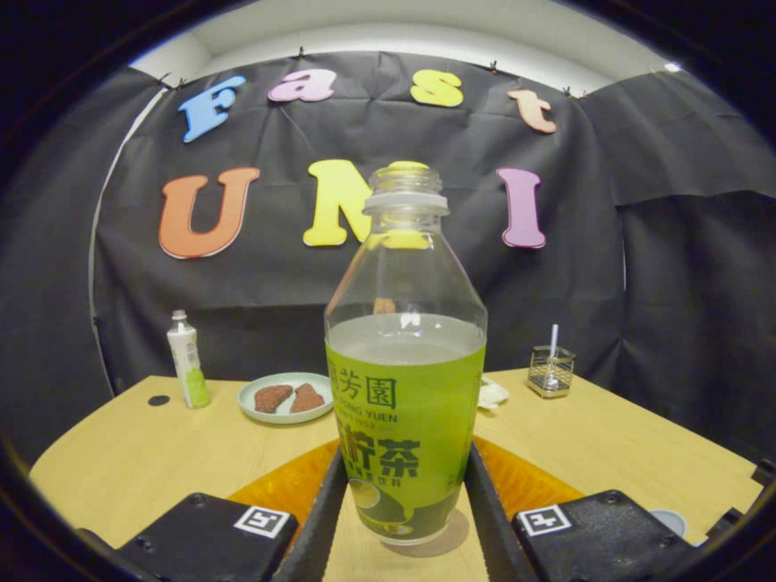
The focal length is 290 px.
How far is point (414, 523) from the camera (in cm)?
11.0
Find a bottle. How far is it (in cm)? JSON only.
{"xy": [405, 314], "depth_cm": 9.5}
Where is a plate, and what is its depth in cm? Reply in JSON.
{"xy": [294, 379], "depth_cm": 58.2}
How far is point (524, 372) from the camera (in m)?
0.701
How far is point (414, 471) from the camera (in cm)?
9.9
